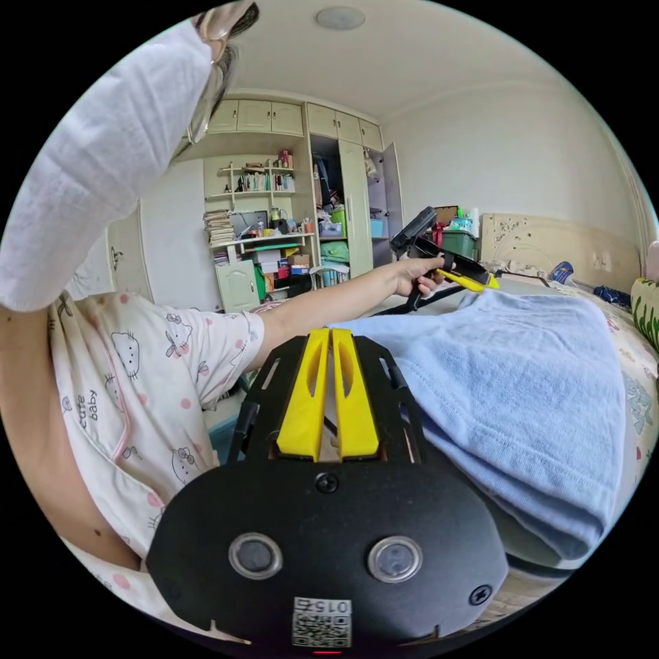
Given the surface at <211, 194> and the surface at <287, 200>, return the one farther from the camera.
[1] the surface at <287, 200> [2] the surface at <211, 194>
[1]
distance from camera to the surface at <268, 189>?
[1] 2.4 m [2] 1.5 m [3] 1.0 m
[1]
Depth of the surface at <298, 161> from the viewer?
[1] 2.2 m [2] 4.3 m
[1]
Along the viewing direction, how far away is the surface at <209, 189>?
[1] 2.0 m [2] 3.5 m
[1]
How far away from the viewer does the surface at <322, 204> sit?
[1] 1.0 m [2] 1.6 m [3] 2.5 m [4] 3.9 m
[3]
